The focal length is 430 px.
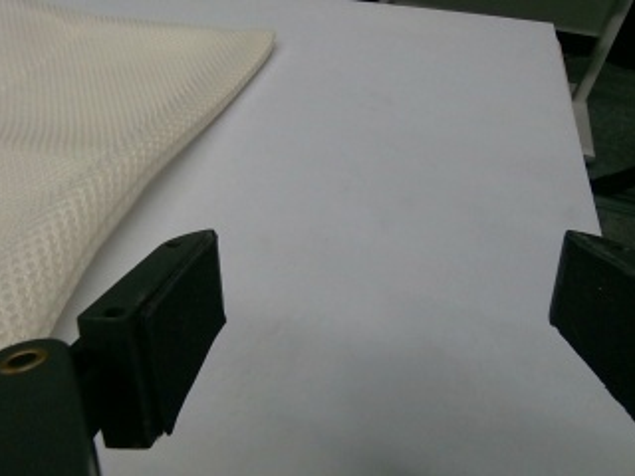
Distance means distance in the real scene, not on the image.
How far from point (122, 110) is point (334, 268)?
0.559 ft

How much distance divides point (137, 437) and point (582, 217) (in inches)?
8.36

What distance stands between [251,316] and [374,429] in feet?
0.206

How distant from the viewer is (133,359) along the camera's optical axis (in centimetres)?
6.7

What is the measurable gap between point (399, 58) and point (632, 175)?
112.7cm

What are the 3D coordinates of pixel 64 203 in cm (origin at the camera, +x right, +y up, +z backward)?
(-11.3, 1.6, -20.1)

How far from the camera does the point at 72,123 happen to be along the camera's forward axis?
0.841 ft

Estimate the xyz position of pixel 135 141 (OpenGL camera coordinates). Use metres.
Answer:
(-0.095, 0.051, -0.233)

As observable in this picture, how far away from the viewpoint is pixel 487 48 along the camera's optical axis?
1.058 ft

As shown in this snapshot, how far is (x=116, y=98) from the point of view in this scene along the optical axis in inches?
10.73

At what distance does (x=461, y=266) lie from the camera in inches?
7.31

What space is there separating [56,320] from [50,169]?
0.309 feet

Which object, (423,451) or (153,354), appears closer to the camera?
(153,354)

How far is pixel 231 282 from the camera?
182 millimetres

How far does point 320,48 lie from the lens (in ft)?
1.052

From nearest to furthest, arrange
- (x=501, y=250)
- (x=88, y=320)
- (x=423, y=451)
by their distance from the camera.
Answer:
(x=88, y=320) → (x=423, y=451) → (x=501, y=250)

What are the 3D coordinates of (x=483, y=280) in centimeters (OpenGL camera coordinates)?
(7.1, -1.8, -18.0)

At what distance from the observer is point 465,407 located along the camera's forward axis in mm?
144

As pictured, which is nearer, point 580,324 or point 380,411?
point 580,324

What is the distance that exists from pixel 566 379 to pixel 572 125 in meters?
0.175

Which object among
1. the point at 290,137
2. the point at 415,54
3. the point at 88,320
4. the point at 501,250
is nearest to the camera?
the point at 88,320

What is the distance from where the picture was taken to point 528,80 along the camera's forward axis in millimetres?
292

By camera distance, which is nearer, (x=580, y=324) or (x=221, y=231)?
(x=580, y=324)
